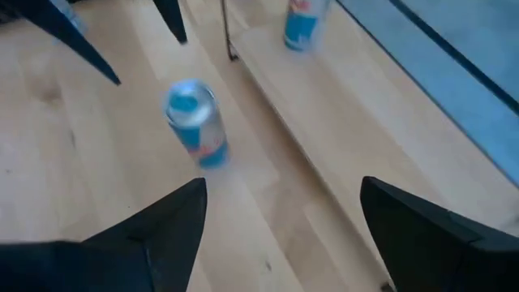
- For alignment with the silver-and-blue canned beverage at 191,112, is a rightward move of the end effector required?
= no
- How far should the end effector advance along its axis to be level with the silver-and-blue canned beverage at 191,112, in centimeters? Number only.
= 14.3
